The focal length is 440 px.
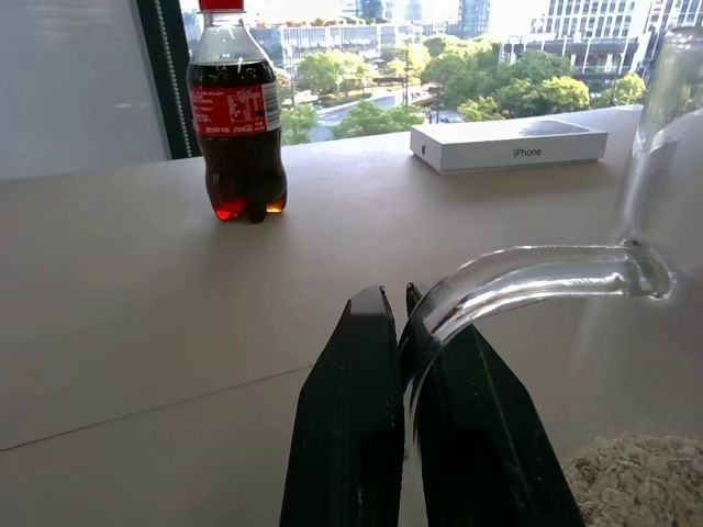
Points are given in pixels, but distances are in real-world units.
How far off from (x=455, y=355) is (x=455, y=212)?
31.8 centimetres

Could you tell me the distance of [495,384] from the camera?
6.7cm

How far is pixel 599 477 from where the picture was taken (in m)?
0.125

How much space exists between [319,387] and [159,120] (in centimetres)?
71.6

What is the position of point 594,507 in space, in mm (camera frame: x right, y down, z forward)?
(64, 65, 115)

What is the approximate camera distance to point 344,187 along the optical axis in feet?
1.437

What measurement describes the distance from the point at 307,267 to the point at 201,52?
17.5 centimetres

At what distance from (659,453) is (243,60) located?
324 mm

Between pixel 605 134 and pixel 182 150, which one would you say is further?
pixel 182 150

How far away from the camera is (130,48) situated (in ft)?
2.034

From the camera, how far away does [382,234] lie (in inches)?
13.42

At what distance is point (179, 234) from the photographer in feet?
1.155

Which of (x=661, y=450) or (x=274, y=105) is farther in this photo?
(x=274, y=105)

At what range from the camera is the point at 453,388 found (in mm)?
65

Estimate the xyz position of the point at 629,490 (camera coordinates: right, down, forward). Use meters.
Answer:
(0.076, 0.062, 0.119)

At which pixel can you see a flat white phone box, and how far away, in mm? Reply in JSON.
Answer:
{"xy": [506, 143], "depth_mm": 467}

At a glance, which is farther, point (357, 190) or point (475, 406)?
point (357, 190)

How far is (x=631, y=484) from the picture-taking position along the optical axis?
0.395 ft
